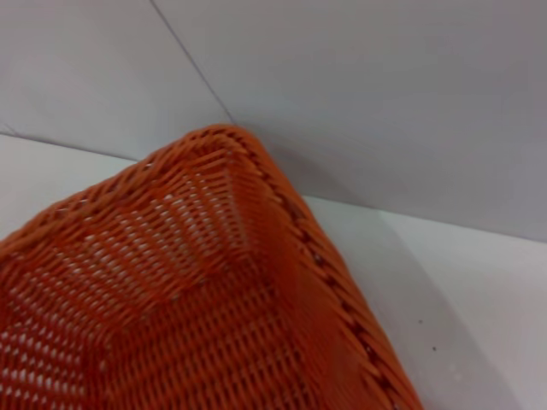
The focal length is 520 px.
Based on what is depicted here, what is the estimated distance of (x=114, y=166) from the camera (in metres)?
0.520
